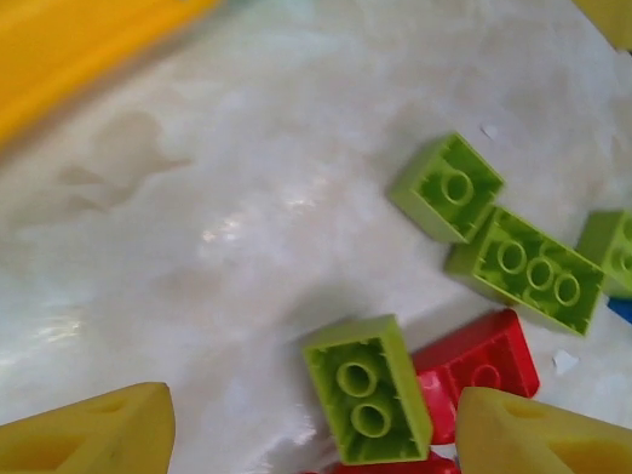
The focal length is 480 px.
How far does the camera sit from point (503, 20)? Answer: approximately 22.3cm
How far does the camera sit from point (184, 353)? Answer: approximately 17.4cm
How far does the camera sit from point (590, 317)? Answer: approximately 20.4cm
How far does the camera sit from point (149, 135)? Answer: approximately 17.2cm
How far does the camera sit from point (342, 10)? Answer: approximately 19.7cm
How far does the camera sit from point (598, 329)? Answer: approximately 23.5cm
